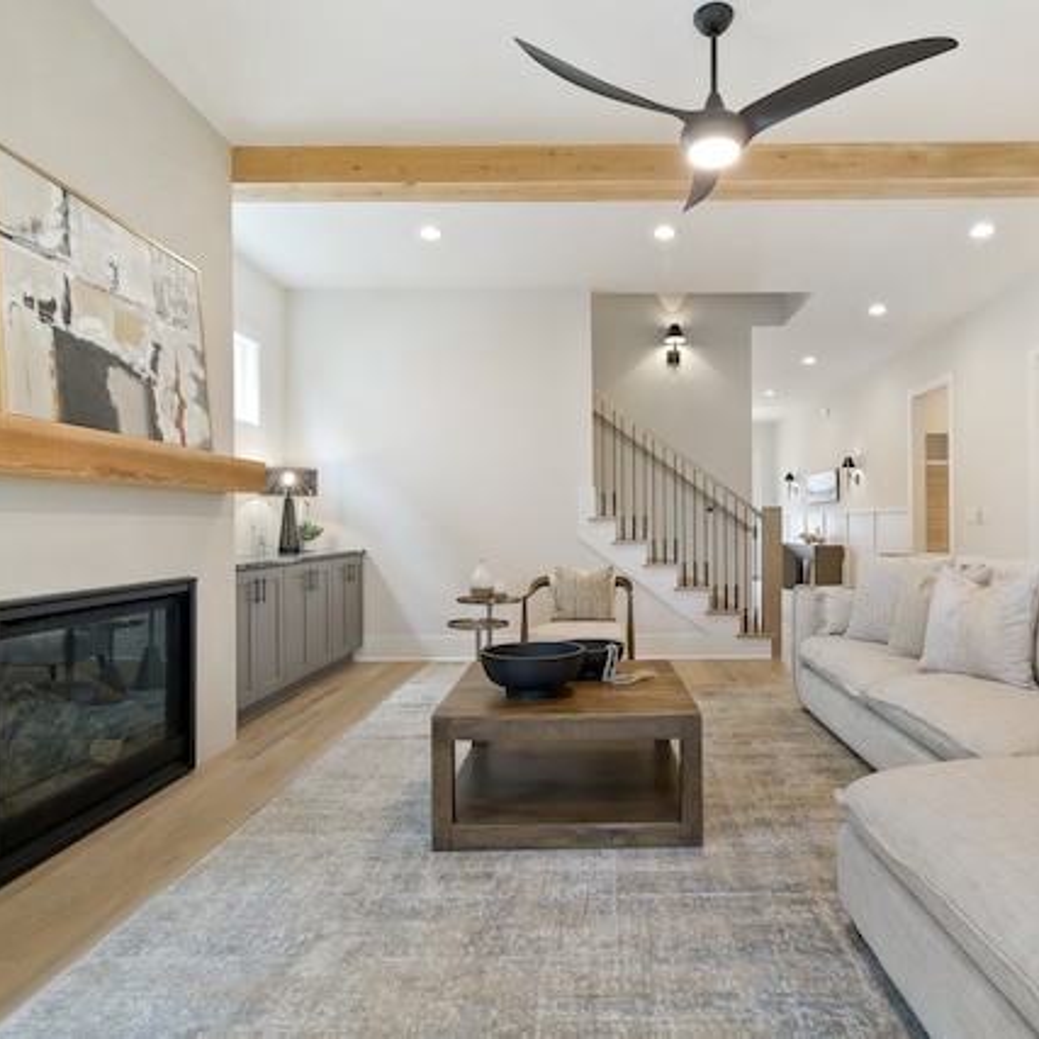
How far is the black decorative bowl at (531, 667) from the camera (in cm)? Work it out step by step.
Endpoints: (479, 662), (583, 662)
Real size ≈ 38.4 cm
Size in pixels = 583 - 479 = 104 px
Focal length ≈ 750 px
Depth = focal length × real size / size in pixels = 750 × 38.4 / 104 = 276.9 cm
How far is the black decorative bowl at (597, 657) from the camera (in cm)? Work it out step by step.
Endpoints: (575, 643), (623, 643)
Real size ≈ 19.8 cm
Size in pixels = 623 - 575 = 48 px
Depth = focal length × real size / size in pixels = 750 × 19.8 / 48 = 309.4 cm
